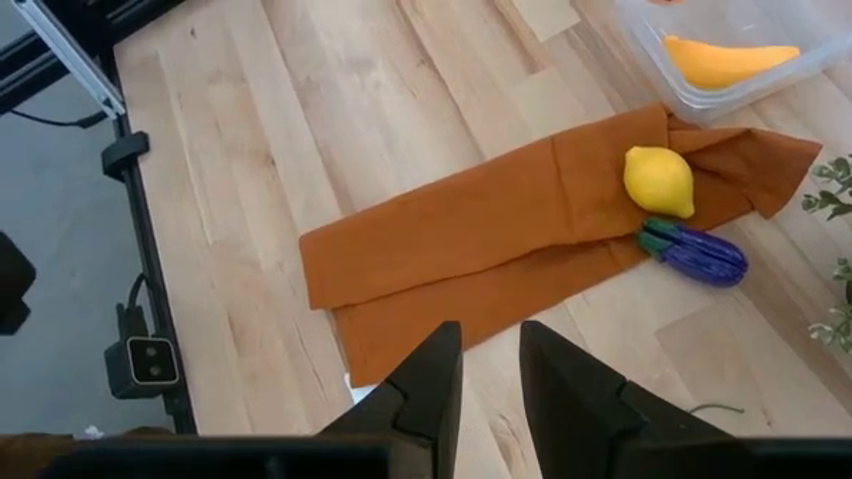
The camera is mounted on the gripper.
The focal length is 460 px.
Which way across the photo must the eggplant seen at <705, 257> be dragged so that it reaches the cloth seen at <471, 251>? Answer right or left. left
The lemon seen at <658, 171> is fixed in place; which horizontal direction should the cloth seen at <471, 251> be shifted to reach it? right
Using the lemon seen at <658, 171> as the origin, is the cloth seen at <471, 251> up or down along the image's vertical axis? down
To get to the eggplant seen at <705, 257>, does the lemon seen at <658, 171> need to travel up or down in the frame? down
